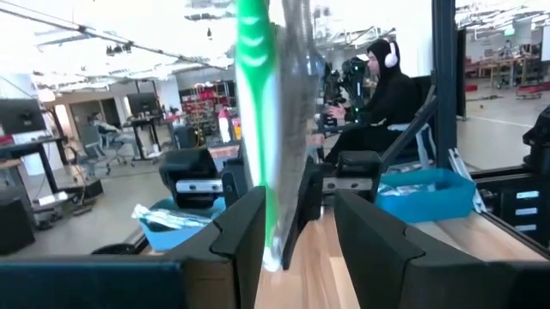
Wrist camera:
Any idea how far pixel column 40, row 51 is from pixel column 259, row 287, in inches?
233.6 inches

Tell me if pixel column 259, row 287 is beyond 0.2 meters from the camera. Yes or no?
yes

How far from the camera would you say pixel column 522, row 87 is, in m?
4.350 meters

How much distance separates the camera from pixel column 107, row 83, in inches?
193.6 inches

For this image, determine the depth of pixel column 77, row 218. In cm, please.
360.8 centimeters

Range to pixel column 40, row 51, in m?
4.525 meters

